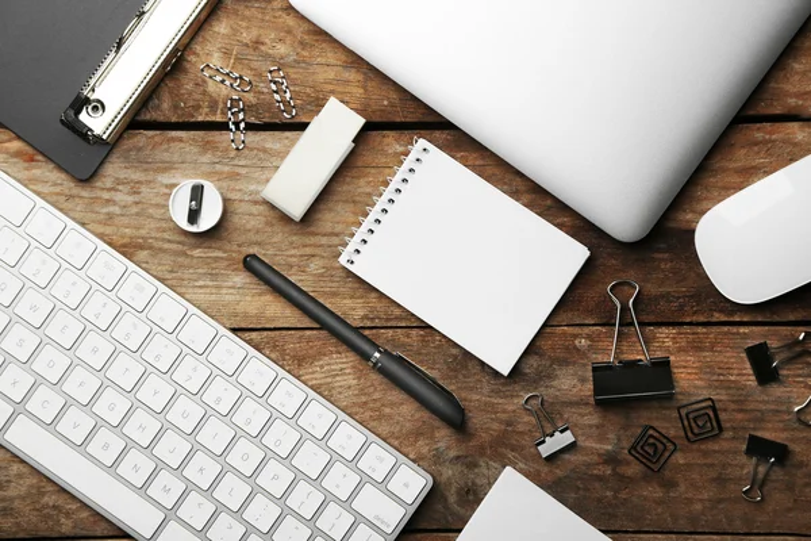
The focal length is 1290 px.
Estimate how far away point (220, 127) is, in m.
0.68
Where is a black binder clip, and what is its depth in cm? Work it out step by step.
Location: (631, 369)
Endpoints: (619, 280), (635, 399)
Span in pixels = sqrt((635 - 619)**2 + (399 - 280)**2) = 120 px
Physical span ~ 6.2 cm
Distance = focal length * physical span / span in pixels = 1290 * 6.2 / 120 = 66.7 cm
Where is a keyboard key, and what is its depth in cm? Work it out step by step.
Location: (85, 478)
Endpoints: (11, 425), (157, 528)
Span in pixels = sqrt((157 - 11)**2 + (528 - 425)**2) = 179 px
Physical span ~ 8.9 cm
Distance = focal length * physical span / span in pixels = 1290 * 8.9 / 179 = 64.1 cm
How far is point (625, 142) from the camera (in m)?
0.62
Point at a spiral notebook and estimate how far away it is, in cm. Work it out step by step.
Location: (464, 256)
Endpoints: (377, 199), (548, 315)
Span in pixels = sqrt((548 - 377)**2 + (315 - 199)**2) = 207 px
Physical span ~ 10.6 cm
Distance = focal length * physical span / span in pixels = 1290 * 10.6 / 207 = 66.1 cm
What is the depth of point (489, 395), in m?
0.67
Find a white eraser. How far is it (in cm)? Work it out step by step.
Location: (314, 160)
Endpoints: (279, 208), (349, 108)
Span in pixels = sqrt((349 - 279)**2 + (208 - 108)**2) = 122 px
Physical span ~ 6.3 cm
Distance = focal length * physical span / span in pixels = 1290 * 6.3 / 122 = 66.6 cm
